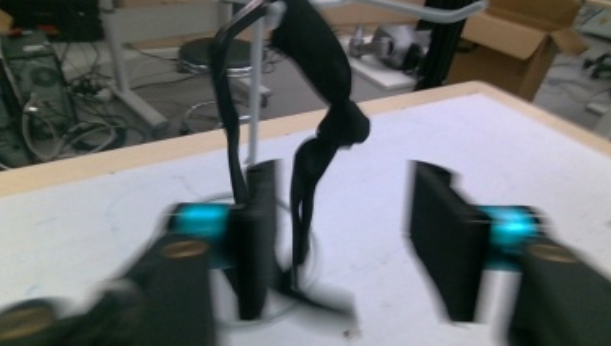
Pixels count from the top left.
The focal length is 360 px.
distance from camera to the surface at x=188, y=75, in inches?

83.8

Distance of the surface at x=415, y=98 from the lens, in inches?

24.3

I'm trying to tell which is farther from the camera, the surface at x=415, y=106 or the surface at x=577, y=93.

surface at x=577, y=93

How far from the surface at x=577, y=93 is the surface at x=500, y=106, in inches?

108.4

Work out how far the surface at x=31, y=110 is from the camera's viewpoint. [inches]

50.5

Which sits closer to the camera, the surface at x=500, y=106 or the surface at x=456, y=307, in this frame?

surface at x=456, y=307

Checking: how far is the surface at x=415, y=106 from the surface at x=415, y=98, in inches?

2.8

